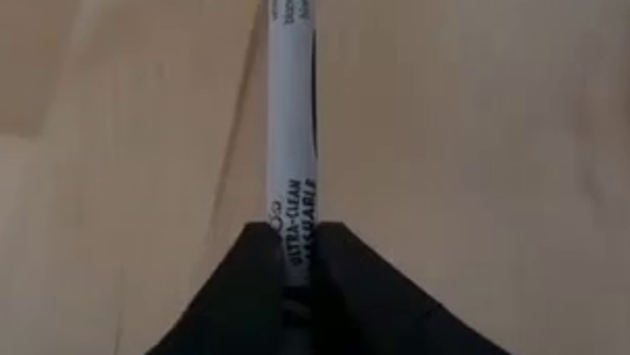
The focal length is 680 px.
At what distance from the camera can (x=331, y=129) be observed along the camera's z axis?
15.4cm

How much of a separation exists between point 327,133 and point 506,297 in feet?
0.17

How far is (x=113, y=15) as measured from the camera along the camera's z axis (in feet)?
0.54

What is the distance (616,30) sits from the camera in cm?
15.7

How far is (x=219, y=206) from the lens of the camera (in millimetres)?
150

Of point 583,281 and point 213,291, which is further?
point 583,281

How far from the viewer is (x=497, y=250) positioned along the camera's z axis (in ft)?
0.48

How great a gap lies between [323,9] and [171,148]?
4.9 centimetres

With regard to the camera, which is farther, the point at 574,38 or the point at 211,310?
the point at 574,38

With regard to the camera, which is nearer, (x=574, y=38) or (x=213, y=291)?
(x=213, y=291)

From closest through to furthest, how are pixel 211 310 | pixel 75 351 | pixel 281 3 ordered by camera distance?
pixel 211 310 → pixel 281 3 → pixel 75 351

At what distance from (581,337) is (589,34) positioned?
6.6cm

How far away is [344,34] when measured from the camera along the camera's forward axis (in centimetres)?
15.9

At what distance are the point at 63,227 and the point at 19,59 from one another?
0.05 meters

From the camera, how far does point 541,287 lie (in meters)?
0.14

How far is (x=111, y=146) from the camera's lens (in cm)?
15.5

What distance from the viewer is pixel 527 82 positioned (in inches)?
6.09

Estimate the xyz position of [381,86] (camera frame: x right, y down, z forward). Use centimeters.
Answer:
(1.5, -2.1, 15.6)

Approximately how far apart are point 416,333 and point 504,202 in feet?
0.27

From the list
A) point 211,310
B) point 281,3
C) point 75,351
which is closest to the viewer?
point 211,310

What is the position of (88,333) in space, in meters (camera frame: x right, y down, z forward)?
(-0.050, 0.034, 0.144)

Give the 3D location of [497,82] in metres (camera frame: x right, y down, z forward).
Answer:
(0.040, -0.022, 0.155)

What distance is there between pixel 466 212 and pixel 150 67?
0.263 feet
